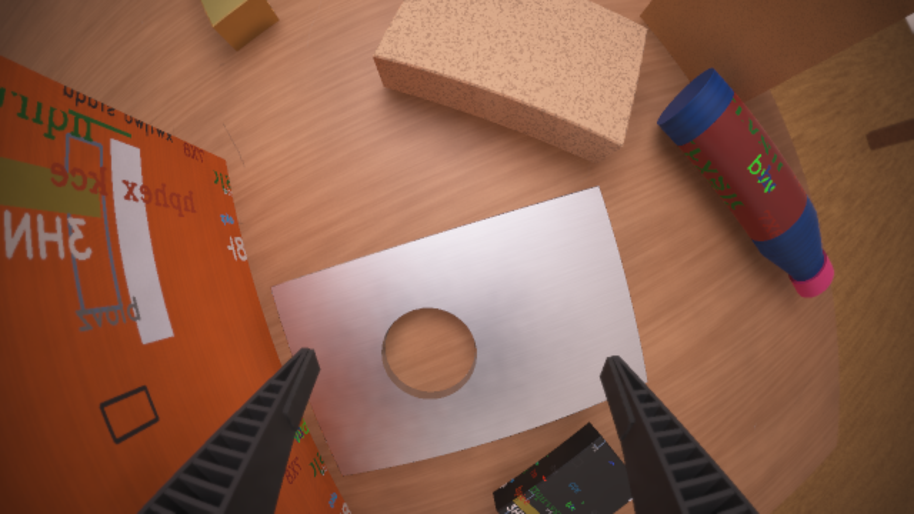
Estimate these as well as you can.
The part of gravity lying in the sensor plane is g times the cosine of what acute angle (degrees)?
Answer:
89°
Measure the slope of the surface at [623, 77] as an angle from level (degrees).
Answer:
0°
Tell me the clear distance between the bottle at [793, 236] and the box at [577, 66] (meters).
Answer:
0.02 m
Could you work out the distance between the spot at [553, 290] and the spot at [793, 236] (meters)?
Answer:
0.14 m
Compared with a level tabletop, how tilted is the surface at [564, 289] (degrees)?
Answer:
0°
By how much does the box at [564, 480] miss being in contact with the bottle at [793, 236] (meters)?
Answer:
0.13 m
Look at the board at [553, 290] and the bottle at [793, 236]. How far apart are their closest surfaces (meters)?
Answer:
0.05 m
